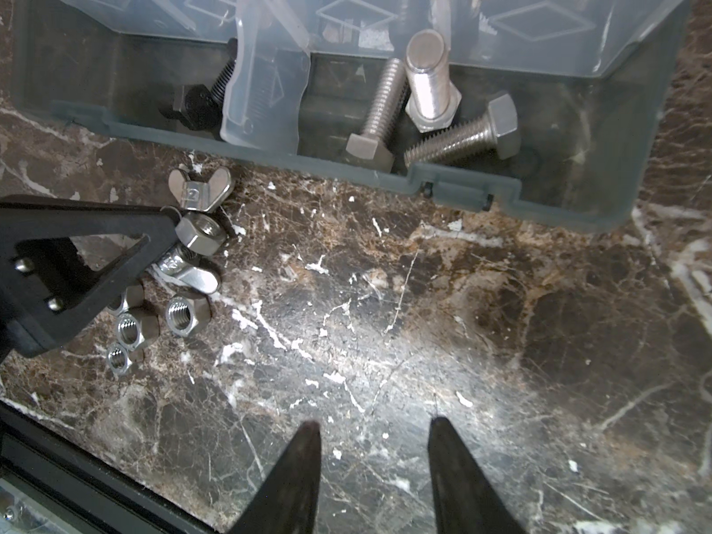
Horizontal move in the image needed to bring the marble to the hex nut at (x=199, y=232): left.
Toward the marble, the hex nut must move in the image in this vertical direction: down.
